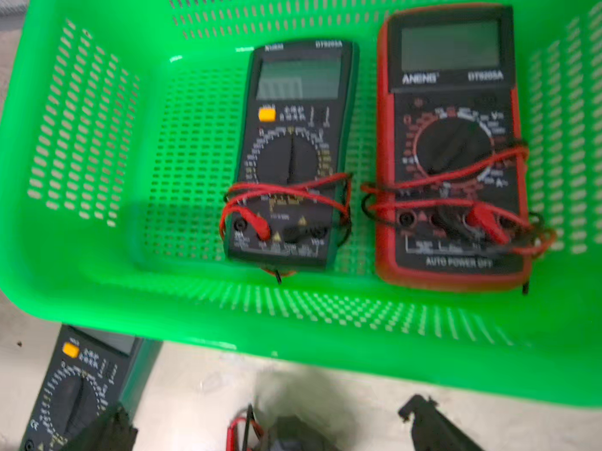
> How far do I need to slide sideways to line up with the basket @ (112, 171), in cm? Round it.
Maybe 14cm left.
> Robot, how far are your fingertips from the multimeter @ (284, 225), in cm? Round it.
About 13cm from the multimeter @ (284, 225).
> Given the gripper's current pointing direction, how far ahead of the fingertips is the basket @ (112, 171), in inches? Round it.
8in along the approach axis.
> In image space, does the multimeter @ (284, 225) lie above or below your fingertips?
In the picture, the multimeter @ (284, 225) is above the fingertips.
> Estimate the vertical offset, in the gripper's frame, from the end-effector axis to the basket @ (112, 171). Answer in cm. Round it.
It's 4cm up in the gripper's frame.
